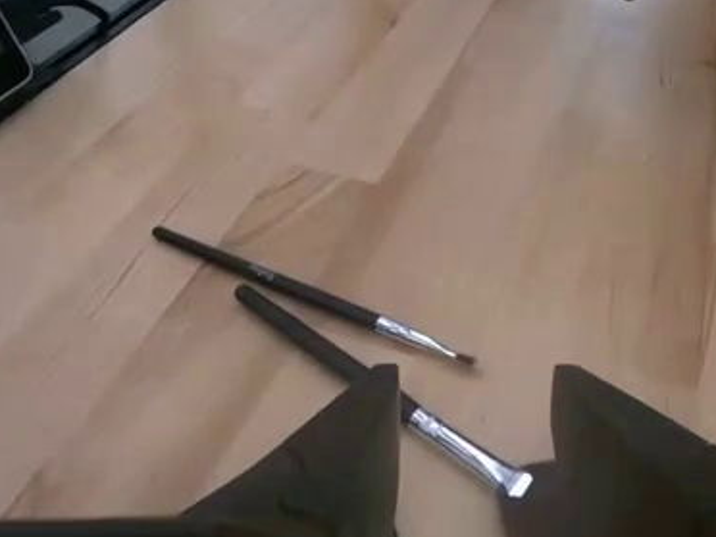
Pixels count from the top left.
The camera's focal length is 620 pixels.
Taken left-right from the claw, the slim dark brush handle at column 224, row 260 is located 86 millimetres left.
To be level with the slim dark brush handle at column 224, row 260, the gripper must still advance 130 millimetres.
